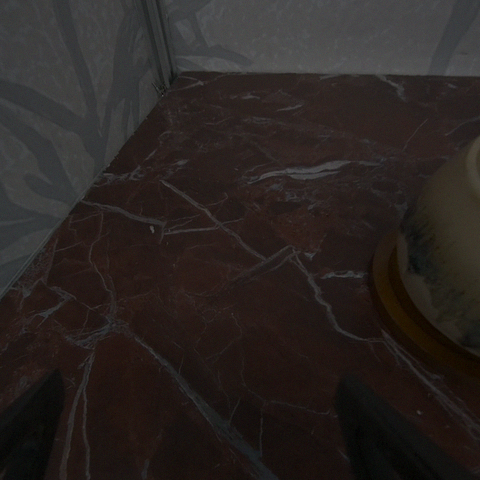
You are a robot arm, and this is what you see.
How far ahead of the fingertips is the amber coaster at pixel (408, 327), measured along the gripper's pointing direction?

about 6.3 centimetres

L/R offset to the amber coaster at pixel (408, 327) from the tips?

right by 12.6 centimetres

